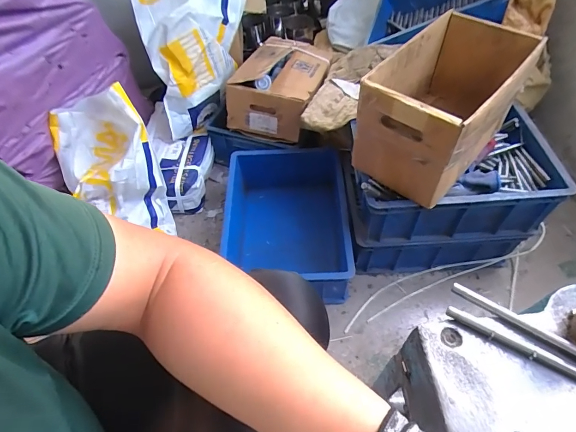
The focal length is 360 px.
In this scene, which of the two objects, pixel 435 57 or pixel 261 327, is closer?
pixel 261 327

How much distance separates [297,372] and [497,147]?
0.783 metres

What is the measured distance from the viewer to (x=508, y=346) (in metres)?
0.379

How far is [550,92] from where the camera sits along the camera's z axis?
1.175 metres

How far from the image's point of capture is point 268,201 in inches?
41.80

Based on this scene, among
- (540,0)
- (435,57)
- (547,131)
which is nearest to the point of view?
(435,57)

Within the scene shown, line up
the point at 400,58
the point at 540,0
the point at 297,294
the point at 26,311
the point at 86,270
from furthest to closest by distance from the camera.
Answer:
the point at 540,0
the point at 400,58
the point at 297,294
the point at 86,270
the point at 26,311

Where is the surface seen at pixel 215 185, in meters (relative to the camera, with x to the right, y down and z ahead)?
(-0.224, -0.095, 1.123)

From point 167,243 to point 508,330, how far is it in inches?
14.44

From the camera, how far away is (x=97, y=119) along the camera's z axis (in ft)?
2.982

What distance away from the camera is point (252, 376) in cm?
28.0

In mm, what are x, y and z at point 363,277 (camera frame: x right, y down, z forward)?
(188, 153, 913)

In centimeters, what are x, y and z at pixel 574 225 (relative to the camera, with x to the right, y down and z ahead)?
(74.2, 2.3, 94.1)

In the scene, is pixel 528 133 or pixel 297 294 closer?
pixel 297 294

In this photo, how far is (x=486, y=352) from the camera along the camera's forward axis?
384 millimetres

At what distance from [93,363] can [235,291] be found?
0.224m

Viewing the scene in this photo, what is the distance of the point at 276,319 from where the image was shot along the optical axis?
303 millimetres

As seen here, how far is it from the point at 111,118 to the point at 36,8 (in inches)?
9.95

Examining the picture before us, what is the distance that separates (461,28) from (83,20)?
0.837 meters

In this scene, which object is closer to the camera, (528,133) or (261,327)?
(261,327)

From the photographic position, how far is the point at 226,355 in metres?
0.290

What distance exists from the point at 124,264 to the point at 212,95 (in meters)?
0.857

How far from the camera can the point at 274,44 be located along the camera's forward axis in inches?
44.71
